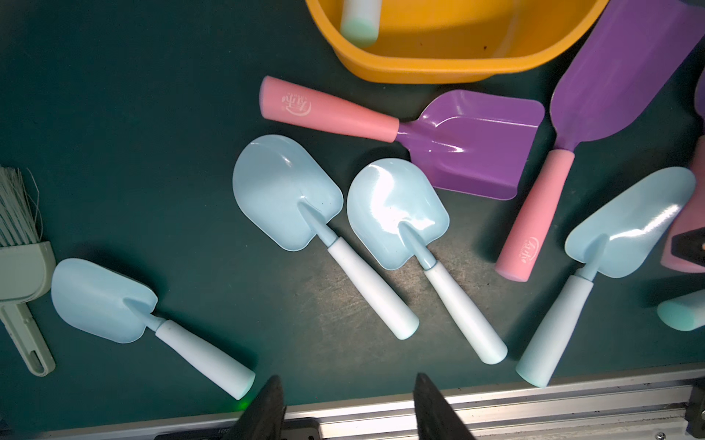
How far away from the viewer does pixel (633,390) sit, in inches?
approx. 11 in
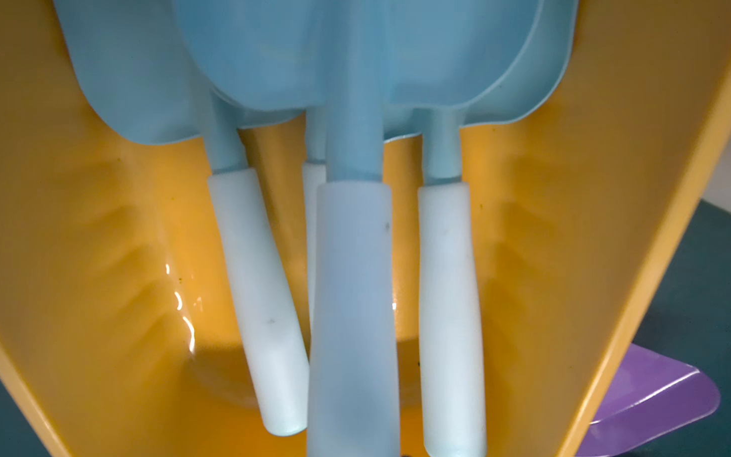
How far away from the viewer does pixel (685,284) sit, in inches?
approx. 6 in
